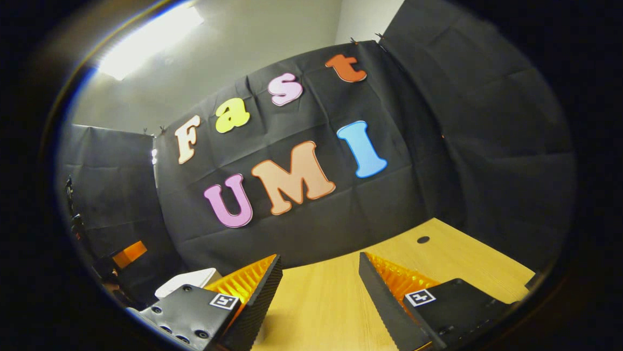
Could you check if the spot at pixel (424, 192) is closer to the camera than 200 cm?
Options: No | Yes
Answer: Yes
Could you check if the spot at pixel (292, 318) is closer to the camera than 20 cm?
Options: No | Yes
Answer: No
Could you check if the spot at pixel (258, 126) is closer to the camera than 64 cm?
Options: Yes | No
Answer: No
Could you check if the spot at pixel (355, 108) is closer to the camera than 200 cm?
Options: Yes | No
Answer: Yes
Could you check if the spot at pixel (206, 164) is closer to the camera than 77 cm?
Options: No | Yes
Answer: No
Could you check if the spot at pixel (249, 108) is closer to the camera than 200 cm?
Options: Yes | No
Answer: Yes
